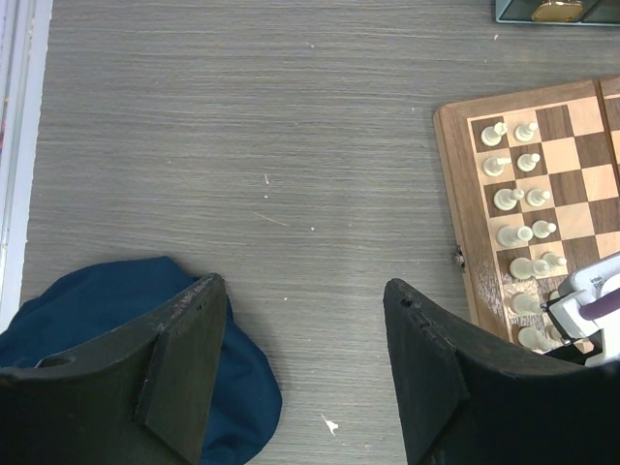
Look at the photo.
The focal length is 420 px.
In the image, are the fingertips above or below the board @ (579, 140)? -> Below
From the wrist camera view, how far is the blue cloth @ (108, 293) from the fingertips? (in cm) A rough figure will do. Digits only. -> 28
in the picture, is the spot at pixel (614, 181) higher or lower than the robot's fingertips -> Higher
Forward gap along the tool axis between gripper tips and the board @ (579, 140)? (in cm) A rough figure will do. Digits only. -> 23
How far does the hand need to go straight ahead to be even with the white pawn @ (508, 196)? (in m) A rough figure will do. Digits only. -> 0.18
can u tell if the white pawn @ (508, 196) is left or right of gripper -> right
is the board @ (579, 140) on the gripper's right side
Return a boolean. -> True
